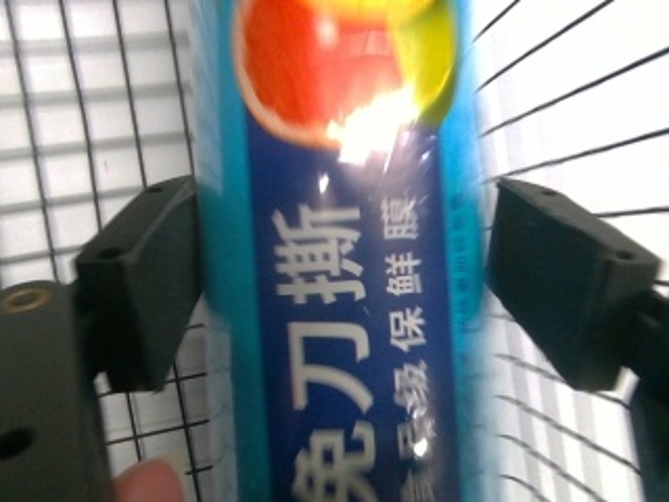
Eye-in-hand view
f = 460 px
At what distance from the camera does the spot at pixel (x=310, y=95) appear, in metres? 0.072 m.
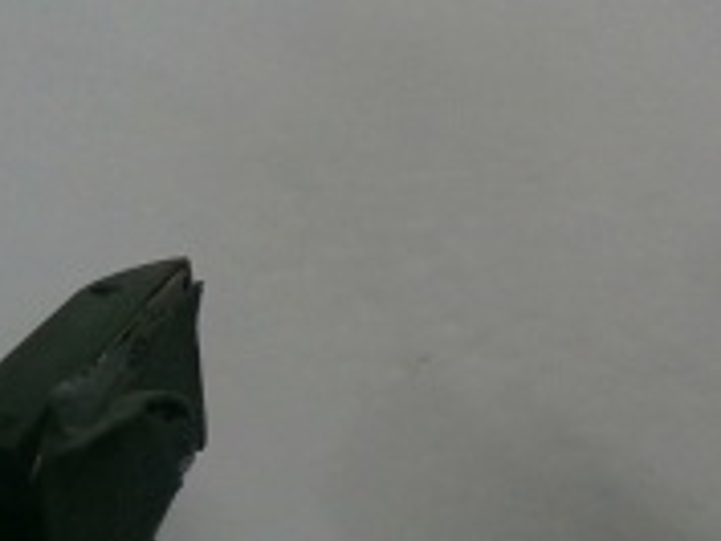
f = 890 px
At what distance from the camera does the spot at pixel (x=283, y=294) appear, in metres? 0.149 m.
